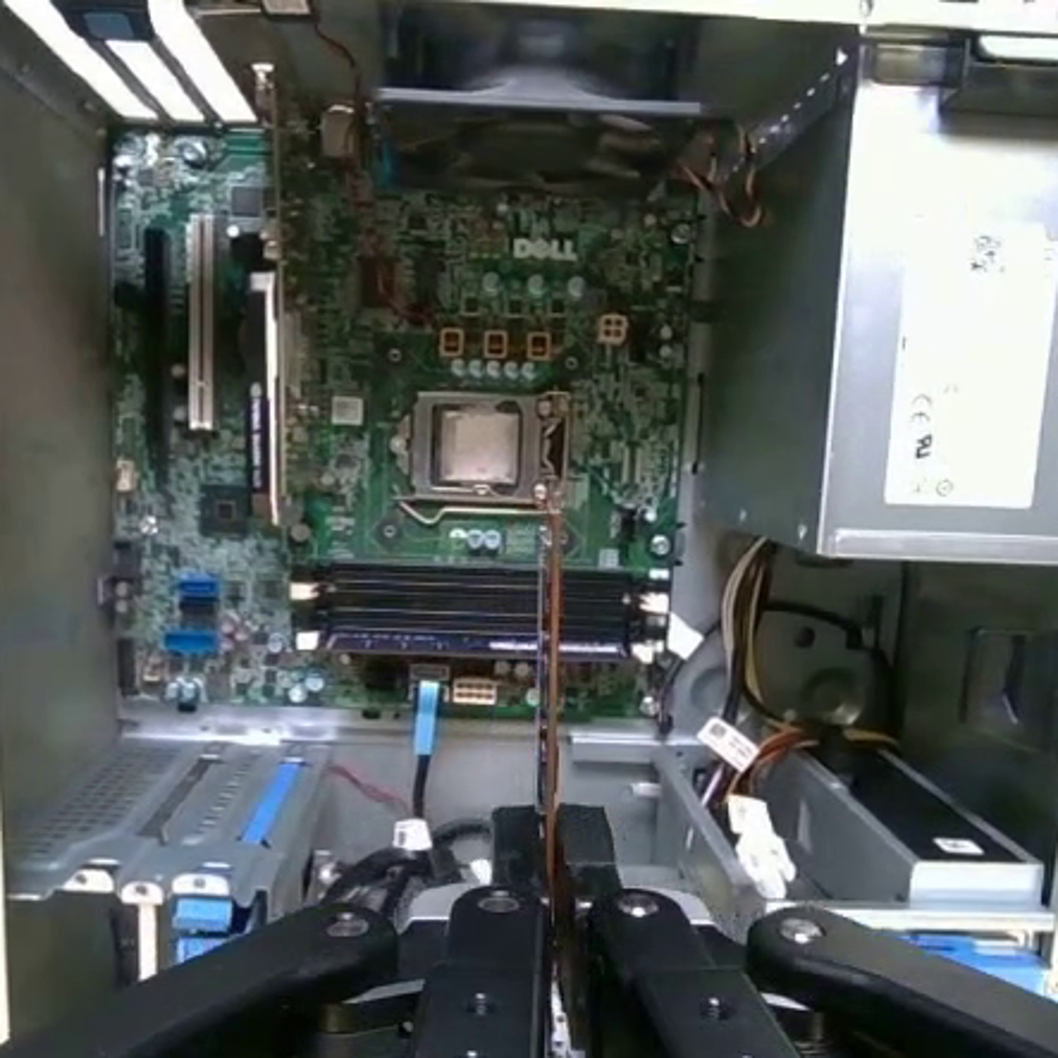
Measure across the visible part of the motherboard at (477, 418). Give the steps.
True span ≈ 24.2 cm
Edges: (116, 408), (682, 425)
Span in pixels = √((682 − 116)² + (425 − 408)²) = 566 px
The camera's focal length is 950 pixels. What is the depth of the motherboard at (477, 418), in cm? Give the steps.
Depth = focal length × true span / span in pixels = 950 × 24.2 / 566 = 40.6 cm
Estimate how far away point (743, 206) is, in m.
0.34
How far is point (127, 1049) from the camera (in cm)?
8.5
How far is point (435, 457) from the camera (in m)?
0.40
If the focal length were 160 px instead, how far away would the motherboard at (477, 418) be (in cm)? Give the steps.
Depth = focal length × true span / span in pixels = 160 × 24.2 / 566 = 6.8 cm
